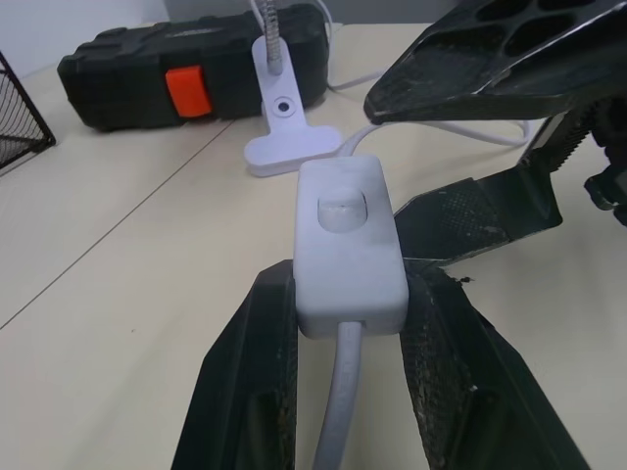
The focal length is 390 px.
Given the spot at pixel (106, 258) and the switch at (348, 240), return the one closer to the camera.
switch at (348, 240)
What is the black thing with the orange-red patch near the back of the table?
It looks like a black plastic case with an orange-red latch.
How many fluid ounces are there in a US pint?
There are 16 US fluid ounces in a US pint.
depth of the spot at pixel (95, 249)
Give it in meters. Roughly is fine. Number only.
0.25
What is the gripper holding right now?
A white inline switch on a cord
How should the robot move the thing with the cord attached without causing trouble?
Move it gently, without tugging the cord
how far away is the spot at pixel (177, 140) from the camera in this shot
Give it in meters. Roughly is fine. Number only.
0.36
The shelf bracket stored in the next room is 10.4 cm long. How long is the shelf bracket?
10.4 cm
